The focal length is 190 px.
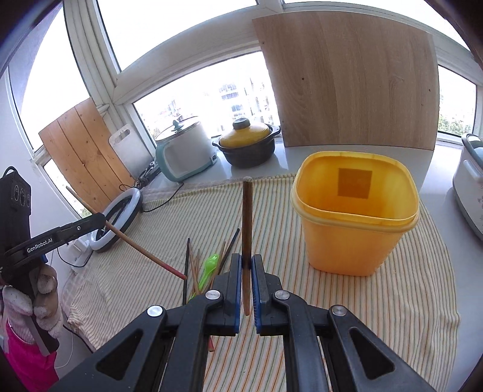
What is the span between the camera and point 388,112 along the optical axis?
353 mm

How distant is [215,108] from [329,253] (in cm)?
62.6

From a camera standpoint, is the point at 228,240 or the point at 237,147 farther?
the point at 237,147

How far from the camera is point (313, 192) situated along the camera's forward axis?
23.7cm

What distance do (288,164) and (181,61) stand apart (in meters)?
0.477

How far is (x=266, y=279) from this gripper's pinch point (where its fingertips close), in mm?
36

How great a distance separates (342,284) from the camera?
0.226 meters

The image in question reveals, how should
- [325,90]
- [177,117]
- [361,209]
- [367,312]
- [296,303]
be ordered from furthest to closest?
[177,117] > [325,90] > [361,209] > [367,312] > [296,303]

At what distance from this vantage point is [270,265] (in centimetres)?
28.7

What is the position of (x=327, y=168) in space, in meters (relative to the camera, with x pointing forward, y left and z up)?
(0.229, -0.115, 0.056)

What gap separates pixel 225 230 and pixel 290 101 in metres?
0.384

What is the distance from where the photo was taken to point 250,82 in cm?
51.0

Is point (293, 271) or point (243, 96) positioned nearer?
point (293, 271)

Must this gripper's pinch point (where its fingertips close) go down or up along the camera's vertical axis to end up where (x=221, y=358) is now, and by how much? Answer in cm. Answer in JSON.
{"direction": "down", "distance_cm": 17.2}

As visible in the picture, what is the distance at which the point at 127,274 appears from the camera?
352 mm

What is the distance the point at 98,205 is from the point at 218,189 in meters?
0.489

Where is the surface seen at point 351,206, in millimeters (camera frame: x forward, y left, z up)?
(253, -166, 5)

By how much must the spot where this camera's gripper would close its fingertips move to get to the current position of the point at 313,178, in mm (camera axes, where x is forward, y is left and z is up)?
(101, -91, 77)

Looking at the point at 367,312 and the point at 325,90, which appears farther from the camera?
the point at 325,90

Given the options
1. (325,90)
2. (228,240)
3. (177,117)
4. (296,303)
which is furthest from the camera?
(177,117)

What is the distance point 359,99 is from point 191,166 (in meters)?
0.534

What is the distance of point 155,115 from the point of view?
67.0 cm

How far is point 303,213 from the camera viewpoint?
0.169 metres

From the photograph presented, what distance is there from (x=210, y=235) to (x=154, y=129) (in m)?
0.648

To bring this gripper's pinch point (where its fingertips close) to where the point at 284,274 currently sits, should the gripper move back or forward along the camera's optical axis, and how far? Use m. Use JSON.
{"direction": "forward", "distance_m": 0.140}

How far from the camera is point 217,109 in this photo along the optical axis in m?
0.613

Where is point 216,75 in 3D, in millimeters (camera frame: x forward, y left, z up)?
(511, 92, 461)
